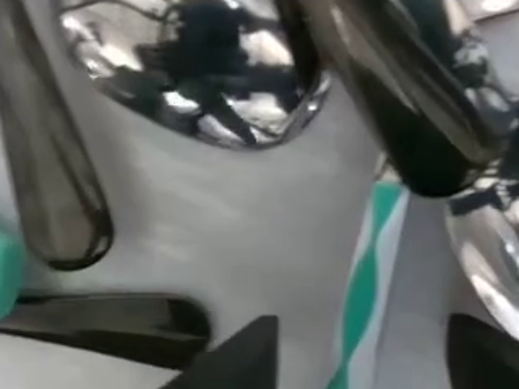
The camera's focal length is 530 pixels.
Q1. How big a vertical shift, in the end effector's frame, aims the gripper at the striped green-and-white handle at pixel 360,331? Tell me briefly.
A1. Around 0.2 cm up, I think.

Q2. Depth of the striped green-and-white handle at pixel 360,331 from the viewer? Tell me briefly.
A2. 10.6 cm or so.

